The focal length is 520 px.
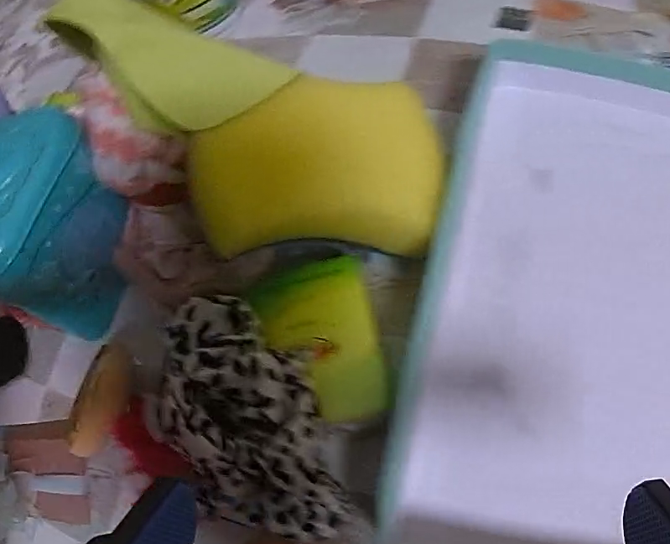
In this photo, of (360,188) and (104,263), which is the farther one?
(104,263)

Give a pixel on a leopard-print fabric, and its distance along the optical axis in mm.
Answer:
(246,410), 153 mm

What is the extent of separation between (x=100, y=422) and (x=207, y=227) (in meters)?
0.08

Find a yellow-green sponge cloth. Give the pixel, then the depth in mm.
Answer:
(313, 175), 171 mm

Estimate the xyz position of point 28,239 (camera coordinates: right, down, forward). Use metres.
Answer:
(-0.117, -0.015, 0.171)

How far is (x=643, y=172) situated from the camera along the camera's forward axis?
8.14 inches

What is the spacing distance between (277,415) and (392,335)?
0.07 m

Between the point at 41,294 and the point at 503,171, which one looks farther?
the point at 503,171

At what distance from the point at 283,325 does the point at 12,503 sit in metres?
0.17

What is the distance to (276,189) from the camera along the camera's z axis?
6.50 inches

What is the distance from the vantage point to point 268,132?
0.17m

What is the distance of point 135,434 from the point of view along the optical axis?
0.584 ft

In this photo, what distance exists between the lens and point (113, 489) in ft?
0.64

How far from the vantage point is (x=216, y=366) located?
15.7 cm

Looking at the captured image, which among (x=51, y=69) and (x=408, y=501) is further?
(x=51, y=69)

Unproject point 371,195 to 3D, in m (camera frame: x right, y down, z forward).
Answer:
(0.012, -0.027, 0.180)

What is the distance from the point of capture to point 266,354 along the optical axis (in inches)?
6.23

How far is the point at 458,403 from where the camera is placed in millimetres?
179

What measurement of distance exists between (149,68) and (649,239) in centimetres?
20.5
